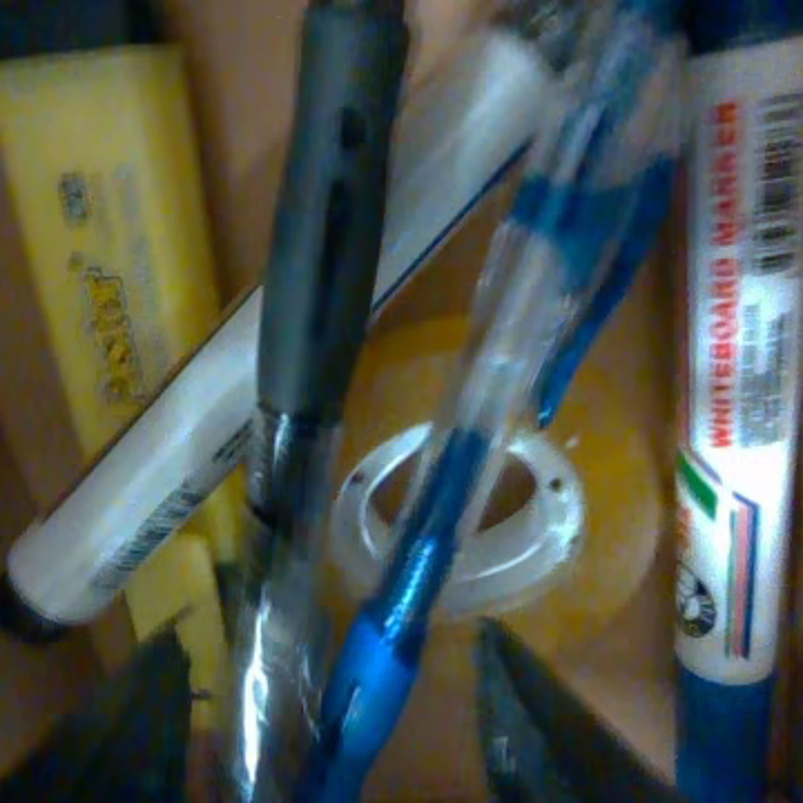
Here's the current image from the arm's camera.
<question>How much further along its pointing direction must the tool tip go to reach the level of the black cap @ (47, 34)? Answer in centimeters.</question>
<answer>2.8 centimeters</answer>
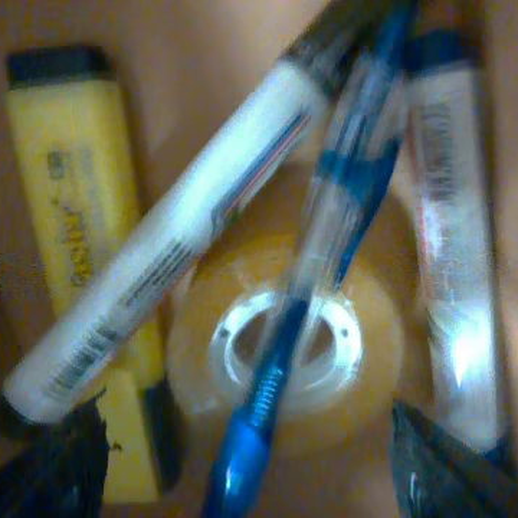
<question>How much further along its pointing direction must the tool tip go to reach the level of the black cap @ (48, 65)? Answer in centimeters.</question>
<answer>3.9 centimeters</answer>
